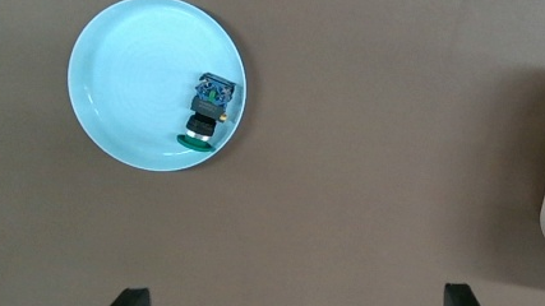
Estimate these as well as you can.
1. how far left-right is the light blue plate at (142, 54) relative to the hand
I need it in centimetres.
18.9 cm to the left.
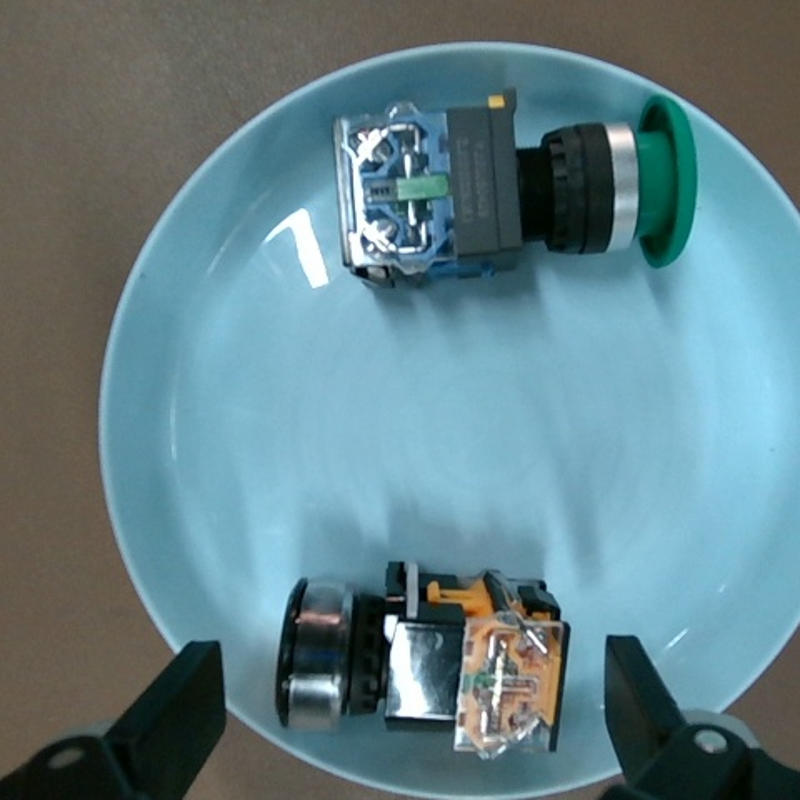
2. how far left-right is the light blue plate at (625, 432) relative to the hand
I need it in centimetres.
5.5 cm to the right.
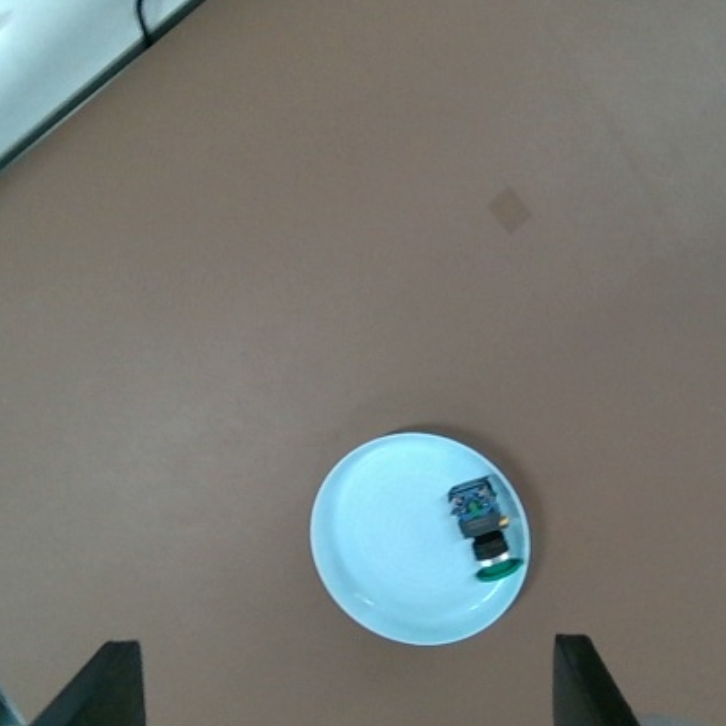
3. how far left-right is the light blue plate at (393, 554) relative to the hand
I need it in centimetres.
0.7 cm to the right.
